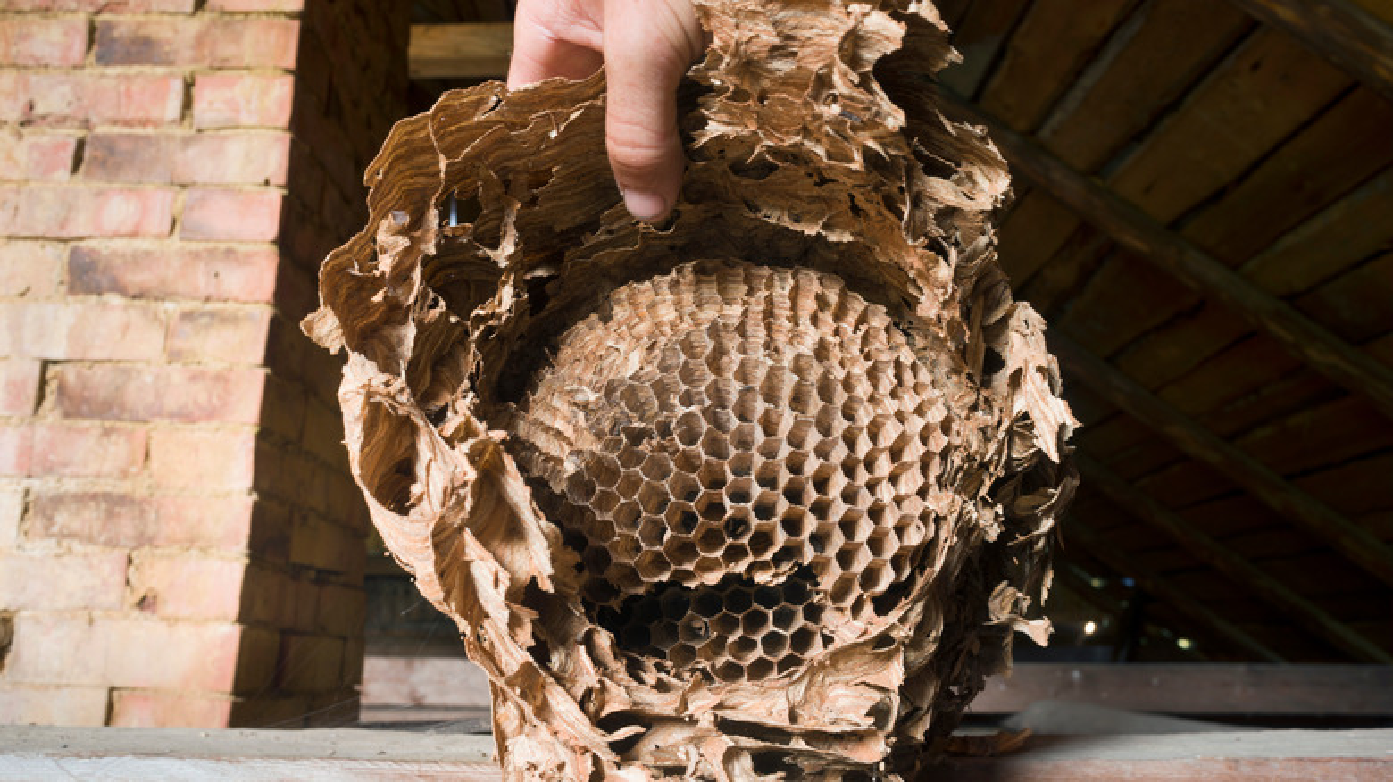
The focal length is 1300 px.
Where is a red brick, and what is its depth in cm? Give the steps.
Location: (159, 393)
Edges: (58, 390), (259, 397)
Size in pixels = √((259 - 58)² + (397 - 390)²) = 201 px
Actual size ≈ 24.0 cm
Depth = focal length × actual size / size in pixels = 1300 × 24.0 / 201 = 155.2 cm
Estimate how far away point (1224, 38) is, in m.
2.050
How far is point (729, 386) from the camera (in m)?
1.175
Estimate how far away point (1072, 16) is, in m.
2.187
